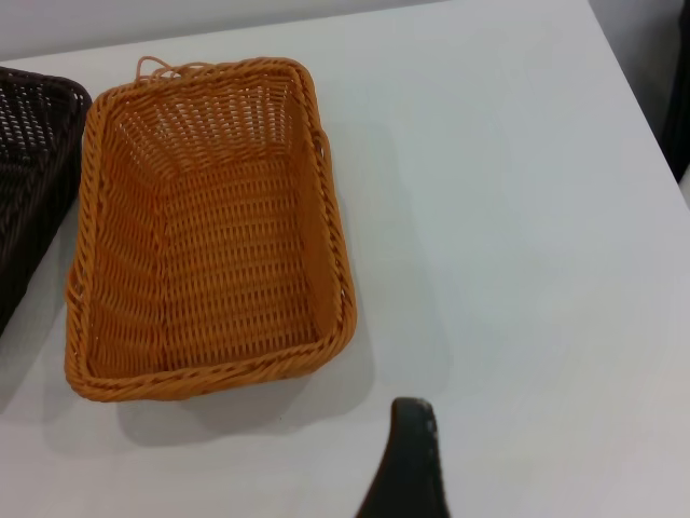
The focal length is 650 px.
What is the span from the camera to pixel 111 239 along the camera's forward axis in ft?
1.717

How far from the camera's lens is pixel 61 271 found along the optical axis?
0.583m

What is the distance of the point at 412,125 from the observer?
626mm

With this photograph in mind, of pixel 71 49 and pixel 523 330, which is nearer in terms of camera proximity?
pixel 523 330

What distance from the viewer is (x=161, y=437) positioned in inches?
19.41

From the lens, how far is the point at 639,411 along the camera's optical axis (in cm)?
46.5

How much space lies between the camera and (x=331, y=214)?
490 millimetres

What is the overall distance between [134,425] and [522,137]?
415 mm

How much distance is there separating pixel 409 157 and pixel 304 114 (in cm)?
11.1

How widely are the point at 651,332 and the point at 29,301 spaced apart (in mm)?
505

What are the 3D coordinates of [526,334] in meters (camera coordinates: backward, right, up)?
(-0.504, 0.143, -0.053)

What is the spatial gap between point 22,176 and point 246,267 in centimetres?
27.4

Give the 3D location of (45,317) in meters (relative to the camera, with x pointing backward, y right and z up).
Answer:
(-0.559, -0.248, -0.045)

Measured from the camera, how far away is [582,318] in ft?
1.658

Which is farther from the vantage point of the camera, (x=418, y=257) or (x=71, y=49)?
(x=71, y=49)

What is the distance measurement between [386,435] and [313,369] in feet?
0.289

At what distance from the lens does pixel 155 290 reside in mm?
553

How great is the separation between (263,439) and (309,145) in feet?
0.767

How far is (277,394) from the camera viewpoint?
50.0cm

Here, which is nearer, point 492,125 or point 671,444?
point 671,444

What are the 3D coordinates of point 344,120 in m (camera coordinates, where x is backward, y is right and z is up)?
(-0.638, 0.005, 0.140)
